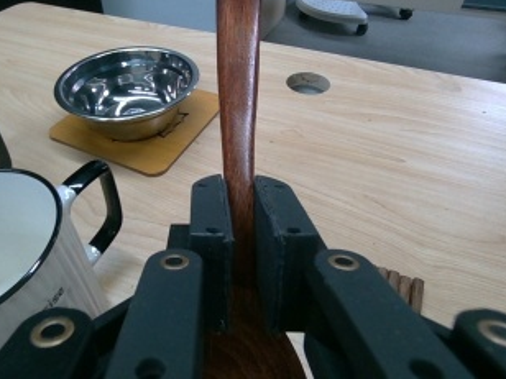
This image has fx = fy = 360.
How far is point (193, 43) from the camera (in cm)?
49.8
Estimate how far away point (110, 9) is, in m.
1.837
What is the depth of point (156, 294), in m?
0.060
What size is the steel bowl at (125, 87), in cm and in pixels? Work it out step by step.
True size ≈ 12.2 cm
Edge pixels: (55, 94), (189, 94)
Size in pixels = 189 − 55 = 134 px
